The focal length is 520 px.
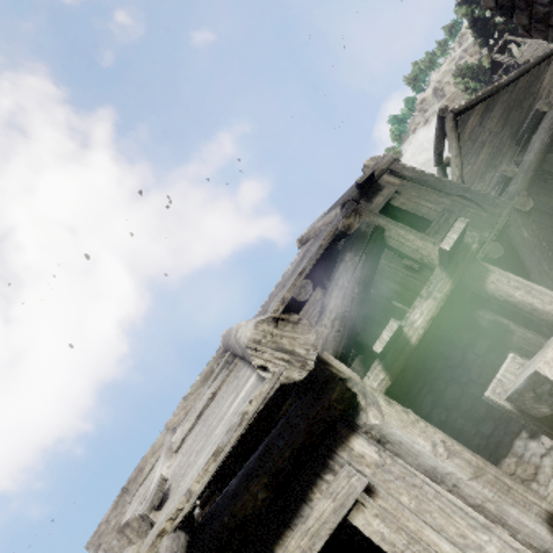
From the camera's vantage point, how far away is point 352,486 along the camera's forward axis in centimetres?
409

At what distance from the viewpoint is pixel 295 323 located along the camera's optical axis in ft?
13.5

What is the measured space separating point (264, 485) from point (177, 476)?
145cm

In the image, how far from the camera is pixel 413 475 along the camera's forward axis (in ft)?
13.4

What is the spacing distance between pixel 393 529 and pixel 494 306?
10269 millimetres

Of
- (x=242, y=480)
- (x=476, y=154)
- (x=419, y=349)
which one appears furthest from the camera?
(x=476, y=154)

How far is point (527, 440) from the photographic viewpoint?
26.4 feet

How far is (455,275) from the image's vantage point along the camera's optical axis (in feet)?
23.1

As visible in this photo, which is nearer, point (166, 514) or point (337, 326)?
point (166, 514)

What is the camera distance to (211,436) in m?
5.04

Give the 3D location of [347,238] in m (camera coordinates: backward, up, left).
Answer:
(-7.74, 0.55, -1.04)

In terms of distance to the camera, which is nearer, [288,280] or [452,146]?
[288,280]

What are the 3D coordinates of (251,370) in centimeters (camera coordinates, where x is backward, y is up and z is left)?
(-543, -99, 27)

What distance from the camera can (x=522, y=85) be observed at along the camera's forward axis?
1903cm

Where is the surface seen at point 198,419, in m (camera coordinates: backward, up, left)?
(-7.48, -2.08, 1.12)

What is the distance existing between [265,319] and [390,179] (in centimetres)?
725

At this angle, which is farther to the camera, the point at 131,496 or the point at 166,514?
the point at 131,496

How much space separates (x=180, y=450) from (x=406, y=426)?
3643mm

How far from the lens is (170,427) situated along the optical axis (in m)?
9.55

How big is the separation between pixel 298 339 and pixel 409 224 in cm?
854

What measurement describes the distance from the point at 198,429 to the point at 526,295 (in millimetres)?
4488

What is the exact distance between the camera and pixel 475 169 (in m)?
18.7

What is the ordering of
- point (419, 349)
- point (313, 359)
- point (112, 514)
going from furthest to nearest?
point (112, 514) → point (419, 349) → point (313, 359)
